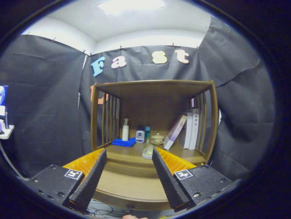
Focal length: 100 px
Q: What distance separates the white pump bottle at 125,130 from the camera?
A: Approximately 679 mm.
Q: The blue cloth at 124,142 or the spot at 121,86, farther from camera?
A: The farther one is the blue cloth at 124,142.
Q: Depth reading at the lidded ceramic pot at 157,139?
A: Close to 612 mm.
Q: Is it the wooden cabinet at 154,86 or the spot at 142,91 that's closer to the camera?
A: I'd say the wooden cabinet at 154,86.
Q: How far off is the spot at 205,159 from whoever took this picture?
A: Approximately 318 mm.
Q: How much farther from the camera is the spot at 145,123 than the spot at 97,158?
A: By about 616 mm.
